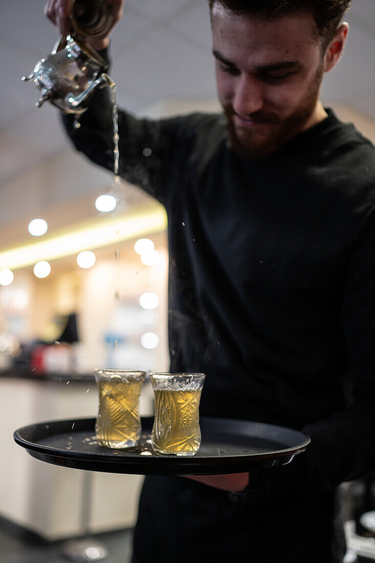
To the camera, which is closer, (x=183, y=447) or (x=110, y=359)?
(x=183, y=447)

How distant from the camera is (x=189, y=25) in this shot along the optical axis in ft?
9.19

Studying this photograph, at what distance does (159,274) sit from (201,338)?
182 inches

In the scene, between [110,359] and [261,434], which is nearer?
[261,434]

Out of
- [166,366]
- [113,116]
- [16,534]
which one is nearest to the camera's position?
[113,116]

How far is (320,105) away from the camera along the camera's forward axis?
48.8 inches

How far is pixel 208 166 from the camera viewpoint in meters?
1.23

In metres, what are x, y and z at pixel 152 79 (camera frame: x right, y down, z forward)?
(-0.22, -1.27, 3.41)

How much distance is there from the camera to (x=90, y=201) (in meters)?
4.93

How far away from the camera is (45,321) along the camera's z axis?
9453 mm

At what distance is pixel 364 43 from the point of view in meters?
2.79

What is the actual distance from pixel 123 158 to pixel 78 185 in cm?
359

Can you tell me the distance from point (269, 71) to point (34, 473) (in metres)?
3.07

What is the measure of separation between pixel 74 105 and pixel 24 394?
2.97 meters

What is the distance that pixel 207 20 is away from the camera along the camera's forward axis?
2.66m

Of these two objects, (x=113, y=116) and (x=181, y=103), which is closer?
(x=113, y=116)

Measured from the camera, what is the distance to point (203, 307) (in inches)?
42.9

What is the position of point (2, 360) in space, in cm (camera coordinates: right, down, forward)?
(-255, 109, 748)

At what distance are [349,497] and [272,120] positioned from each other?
2.48 metres

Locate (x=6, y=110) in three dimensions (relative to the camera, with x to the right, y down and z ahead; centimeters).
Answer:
(-127, -120, 380)

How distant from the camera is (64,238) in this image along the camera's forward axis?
6.67 meters

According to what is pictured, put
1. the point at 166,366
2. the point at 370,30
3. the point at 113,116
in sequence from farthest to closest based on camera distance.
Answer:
the point at 166,366 > the point at 370,30 > the point at 113,116

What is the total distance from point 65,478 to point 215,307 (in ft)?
8.90
